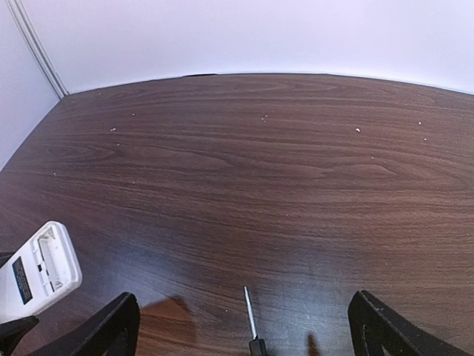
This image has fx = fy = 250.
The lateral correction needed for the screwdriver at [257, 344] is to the right.
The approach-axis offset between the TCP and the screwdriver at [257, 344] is 0.04 meters.
